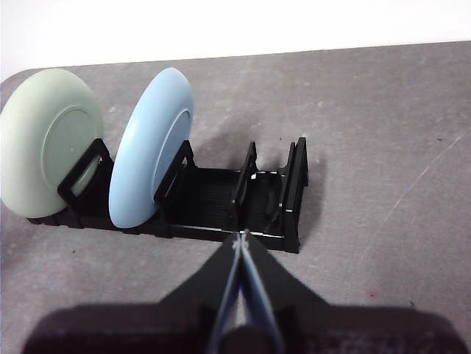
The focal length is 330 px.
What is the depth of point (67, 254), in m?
0.45
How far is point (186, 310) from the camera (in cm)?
5.6
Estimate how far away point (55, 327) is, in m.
0.05
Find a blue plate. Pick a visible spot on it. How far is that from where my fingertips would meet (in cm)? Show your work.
Where the fingertips would meet: at (241, 240), depth ~ 13.4 cm
Blue plate: at (159, 125), depth ~ 33.2 cm
Ahead = object depth - fingertip depth = 33.2 - 13.4 = 19.8 cm
Right of the fingertips ~ -8.2 cm
Down from the fingertips ~ -7.6 cm
Total distance = sqrt(ahead**2 + right**2 + down**2) = sqrt(19.8**2 + (-8.2)**2 + (-7.6)**2) = 22.7 cm
